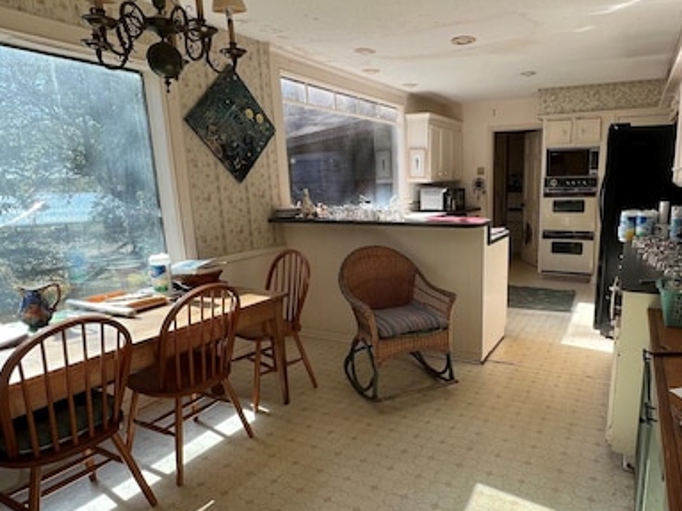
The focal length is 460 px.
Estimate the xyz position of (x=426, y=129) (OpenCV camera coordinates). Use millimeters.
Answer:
(1141, -1602, 5767)

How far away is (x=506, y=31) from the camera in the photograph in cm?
331

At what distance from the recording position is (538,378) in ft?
9.77

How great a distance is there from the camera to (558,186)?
5481 millimetres

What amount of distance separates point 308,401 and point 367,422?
0.49m

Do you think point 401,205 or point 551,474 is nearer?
point 551,474

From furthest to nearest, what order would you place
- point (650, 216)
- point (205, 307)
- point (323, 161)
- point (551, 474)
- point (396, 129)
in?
point (396, 129)
point (323, 161)
point (650, 216)
point (205, 307)
point (551, 474)

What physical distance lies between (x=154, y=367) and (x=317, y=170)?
9.31 feet

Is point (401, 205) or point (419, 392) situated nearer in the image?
point (419, 392)

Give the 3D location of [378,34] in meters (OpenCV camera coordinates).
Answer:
(0.32, -1.67, 3.53)

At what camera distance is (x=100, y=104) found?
3.03 metres

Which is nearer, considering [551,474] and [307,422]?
[551,474]

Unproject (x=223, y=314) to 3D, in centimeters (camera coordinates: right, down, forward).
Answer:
(-56, 30, 242)

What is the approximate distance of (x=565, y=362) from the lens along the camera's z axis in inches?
126

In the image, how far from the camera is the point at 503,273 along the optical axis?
3.62 m

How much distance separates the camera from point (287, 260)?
3.66 metres

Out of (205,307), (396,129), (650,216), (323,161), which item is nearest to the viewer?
(205,307)

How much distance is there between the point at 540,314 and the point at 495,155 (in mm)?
3235

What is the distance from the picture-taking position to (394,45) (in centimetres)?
379

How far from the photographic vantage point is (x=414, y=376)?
3202mm

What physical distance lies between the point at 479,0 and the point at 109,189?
2.54 meters

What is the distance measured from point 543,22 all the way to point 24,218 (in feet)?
11.2

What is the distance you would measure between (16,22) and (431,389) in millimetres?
2987
